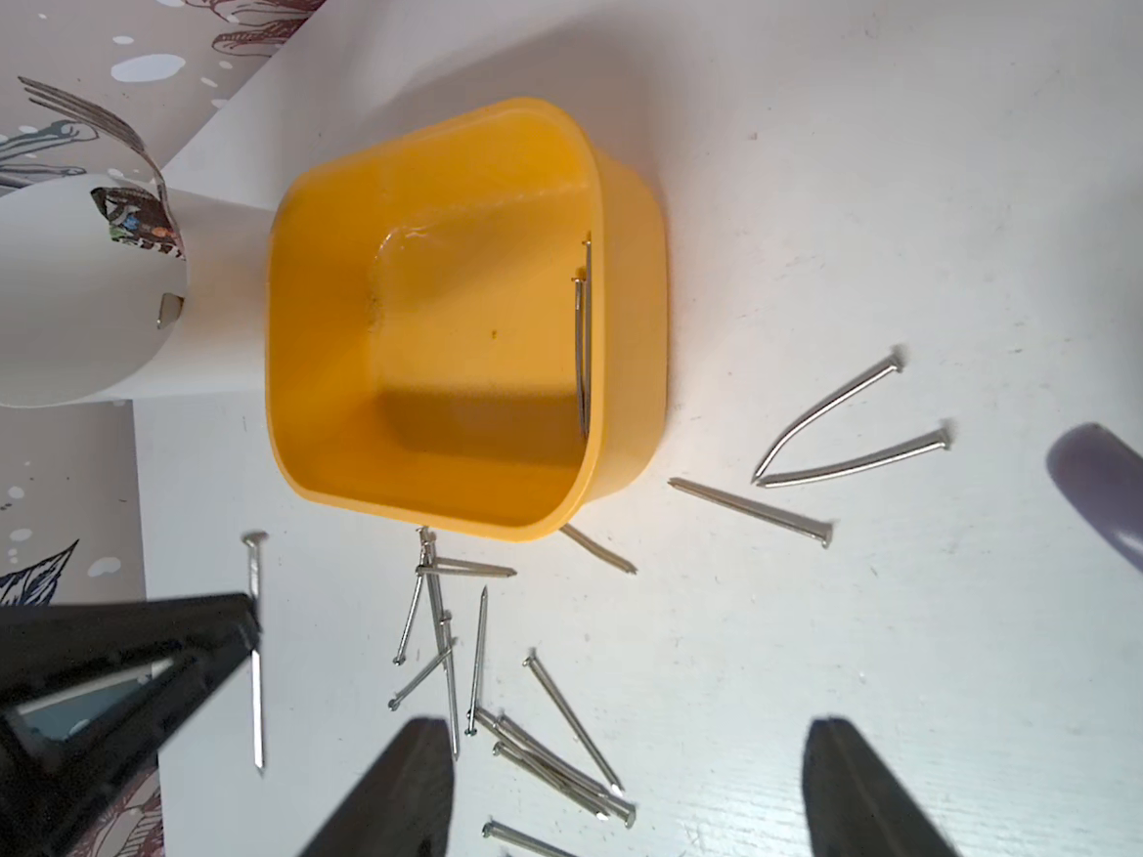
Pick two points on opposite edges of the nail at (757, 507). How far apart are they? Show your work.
True span: about 6.7 cm
Edge pixels: (680, 477), (830, 536)
Span in pixels = sqrt((830 - 680)^2 + (536 - 477)^2) = 161 px
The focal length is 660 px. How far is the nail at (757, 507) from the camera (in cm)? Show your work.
Depth = focal length * true span / span in pixels = 660 * 6.7 / 161 = 27.5 cm
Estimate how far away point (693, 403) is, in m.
0.288
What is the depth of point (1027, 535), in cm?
21.6
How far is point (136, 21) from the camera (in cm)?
47.9
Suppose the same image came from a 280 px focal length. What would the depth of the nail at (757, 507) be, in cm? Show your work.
Depth = focal length * true span / span in pixels = 280 * 6.7 / 161 = 11.7 cm
